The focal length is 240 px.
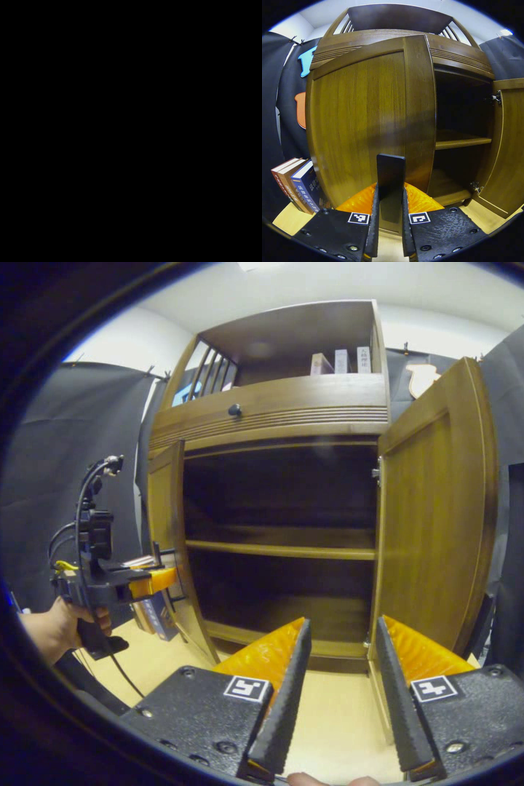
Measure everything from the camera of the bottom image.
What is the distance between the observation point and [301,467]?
726mm

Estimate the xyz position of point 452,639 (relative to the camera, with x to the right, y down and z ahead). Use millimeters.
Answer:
(117, 90, 97)

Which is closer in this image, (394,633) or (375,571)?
(394,633)

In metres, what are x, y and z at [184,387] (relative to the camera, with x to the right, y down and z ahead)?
(-0.507, -0.819, 1.048)

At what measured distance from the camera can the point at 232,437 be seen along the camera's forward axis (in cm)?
44.6

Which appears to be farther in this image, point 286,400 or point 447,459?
point 286,400

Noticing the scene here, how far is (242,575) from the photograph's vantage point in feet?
3.028

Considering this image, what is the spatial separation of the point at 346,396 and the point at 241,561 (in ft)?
2.441

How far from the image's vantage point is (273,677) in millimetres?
81

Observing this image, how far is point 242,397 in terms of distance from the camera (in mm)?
436

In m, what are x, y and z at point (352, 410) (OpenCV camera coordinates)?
(0.143, -0.236, 0.352)

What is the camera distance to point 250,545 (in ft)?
1.683

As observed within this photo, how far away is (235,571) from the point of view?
0.928 metres

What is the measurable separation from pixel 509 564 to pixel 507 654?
482 millimetres

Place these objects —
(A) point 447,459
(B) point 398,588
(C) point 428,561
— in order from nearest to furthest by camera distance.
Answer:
(A) point 447,459 < (C) point 428,561 < (B) point 398,588

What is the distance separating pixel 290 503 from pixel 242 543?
0.907ft

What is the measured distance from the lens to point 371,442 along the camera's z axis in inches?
13.91

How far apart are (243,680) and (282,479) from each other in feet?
2.390

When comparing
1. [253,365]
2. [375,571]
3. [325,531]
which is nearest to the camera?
[375,571]

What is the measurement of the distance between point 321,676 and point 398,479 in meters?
0.656

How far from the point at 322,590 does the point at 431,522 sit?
725 millimetres

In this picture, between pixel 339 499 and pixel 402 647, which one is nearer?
pixel 402 647

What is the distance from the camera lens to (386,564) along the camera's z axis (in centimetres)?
31.9
